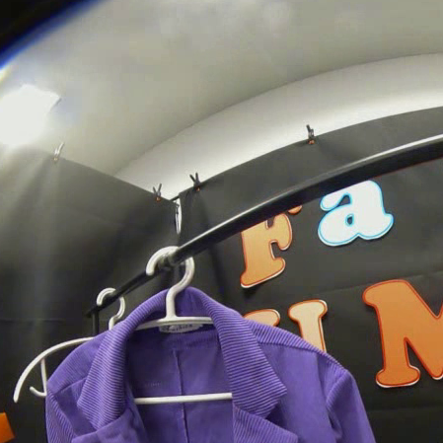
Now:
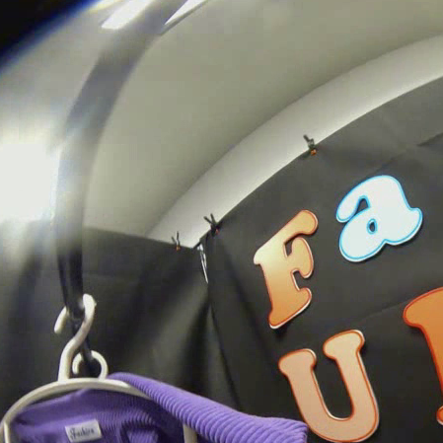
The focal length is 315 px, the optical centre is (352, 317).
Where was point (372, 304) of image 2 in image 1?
[337, 282]
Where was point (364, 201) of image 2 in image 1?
[347, 198]
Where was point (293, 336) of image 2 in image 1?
[261, 297]
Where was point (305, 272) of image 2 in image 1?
[282, 245]
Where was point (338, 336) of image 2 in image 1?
[305, 303]
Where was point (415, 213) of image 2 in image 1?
[388, 218]
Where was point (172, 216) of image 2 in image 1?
[147, 161]
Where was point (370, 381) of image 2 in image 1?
[326, 342]
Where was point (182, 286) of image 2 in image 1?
[157, 235]
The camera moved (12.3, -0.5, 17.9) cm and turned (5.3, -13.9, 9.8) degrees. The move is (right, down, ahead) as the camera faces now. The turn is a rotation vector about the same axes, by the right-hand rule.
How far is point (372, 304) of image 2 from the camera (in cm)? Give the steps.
Match in image 1: (337, 282)
Lens distortion: too large to triangulate
Depth ≈ 78.0 cm
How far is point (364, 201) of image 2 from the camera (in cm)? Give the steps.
Match in image 1: (347, 198)
Lens distortion: too large to triangulate
Depth ≈ 82.8 cm
